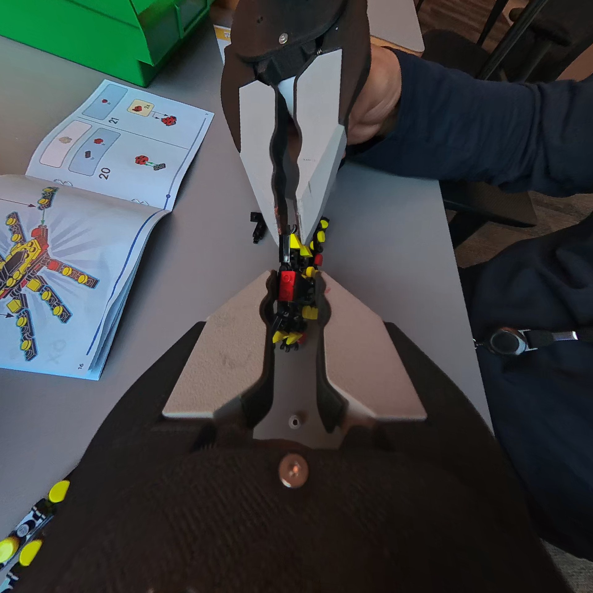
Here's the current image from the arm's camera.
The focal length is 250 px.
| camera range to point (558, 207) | 64.7 in. |
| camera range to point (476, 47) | 47.0 in. |
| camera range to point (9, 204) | 6.1 in. |
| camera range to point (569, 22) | 33.9 in. |
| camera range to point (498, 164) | 11.4 in. |
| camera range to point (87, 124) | 8.3 in. |
